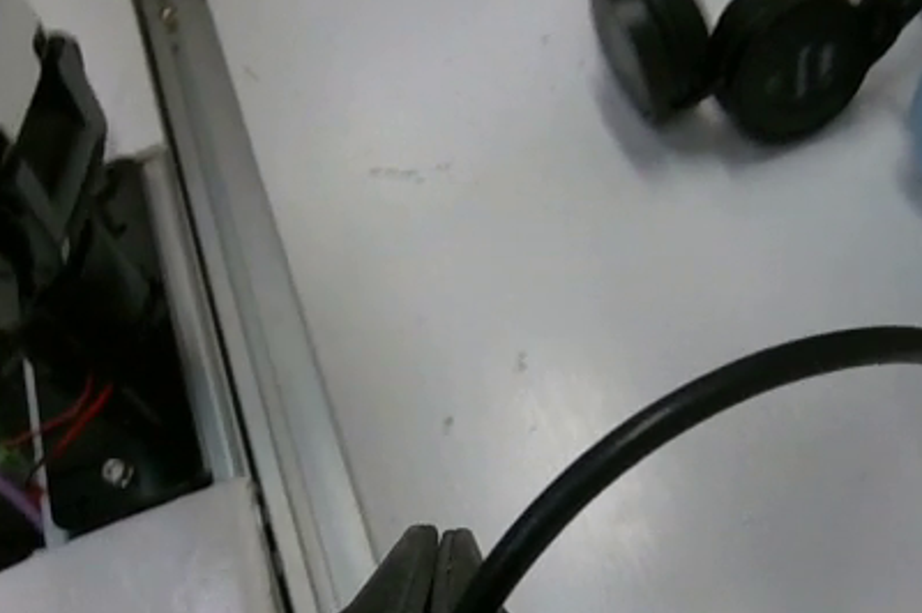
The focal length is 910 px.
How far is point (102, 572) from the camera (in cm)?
37.0
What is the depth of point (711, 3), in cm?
39.9
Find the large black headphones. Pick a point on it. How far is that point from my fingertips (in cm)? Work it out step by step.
Where the fingertips would meet: at (438, 550), depth ≈ 14.9 cm
Large black headphones: at (789, 54), depth ≈ 37.3 cm
Forward = object depth − fingertip depth = 37.3 − 14.9 = 22.4 cm
Right of the fingertips ≈ 13.7 cm
Down from the fingertips ≈ -17.7 cm
Total distance = √(forward² + right² + down²) = √(22.4² + 13.7² + (-17.7)²) = 31.7 cm
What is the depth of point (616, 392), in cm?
37.3
